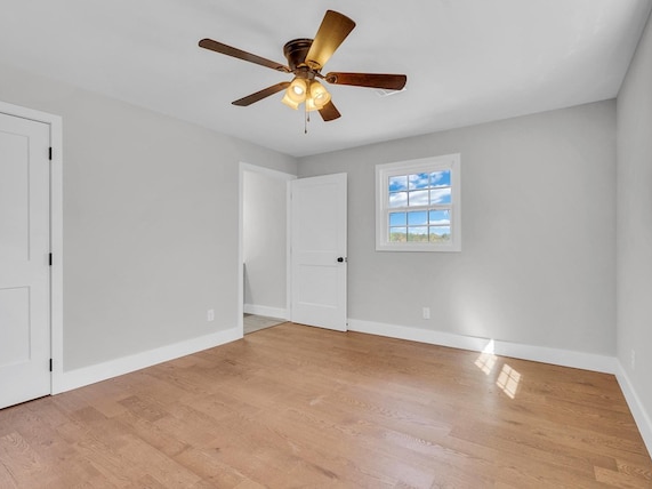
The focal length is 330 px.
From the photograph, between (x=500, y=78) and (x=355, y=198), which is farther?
(x=355, y=198)

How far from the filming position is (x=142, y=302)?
10.6 ft

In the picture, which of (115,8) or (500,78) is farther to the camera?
(500,78)

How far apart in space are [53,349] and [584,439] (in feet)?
12.4

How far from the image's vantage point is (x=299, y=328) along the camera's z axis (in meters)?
4.66

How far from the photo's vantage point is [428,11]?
187cm

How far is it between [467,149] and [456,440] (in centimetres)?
291

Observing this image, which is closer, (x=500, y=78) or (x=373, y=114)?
(x=500, y=78)

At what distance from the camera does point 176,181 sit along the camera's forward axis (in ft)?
11.5

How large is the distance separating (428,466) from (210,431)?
1.33 m

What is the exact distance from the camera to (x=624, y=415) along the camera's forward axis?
225cm

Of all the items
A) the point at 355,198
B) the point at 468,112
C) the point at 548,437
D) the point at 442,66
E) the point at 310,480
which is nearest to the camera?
the point at 310,480

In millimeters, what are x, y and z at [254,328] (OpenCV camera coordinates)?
(-987, 1160, 4649)

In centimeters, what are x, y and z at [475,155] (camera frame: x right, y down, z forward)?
(165, -97, 364)

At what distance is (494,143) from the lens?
11.6ft

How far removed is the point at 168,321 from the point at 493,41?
143 inches

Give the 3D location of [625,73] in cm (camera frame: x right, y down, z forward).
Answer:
(228, -130, 250)

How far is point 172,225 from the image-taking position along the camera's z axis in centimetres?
348

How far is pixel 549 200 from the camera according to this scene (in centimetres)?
325

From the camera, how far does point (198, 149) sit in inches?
146

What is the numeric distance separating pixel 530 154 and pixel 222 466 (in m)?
3.69

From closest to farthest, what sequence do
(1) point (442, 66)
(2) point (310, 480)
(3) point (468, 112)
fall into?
1. (2) point (310, 480)
2. (1) point (442, 66)
3. (3) point (468, 112)

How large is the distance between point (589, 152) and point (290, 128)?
2973mm
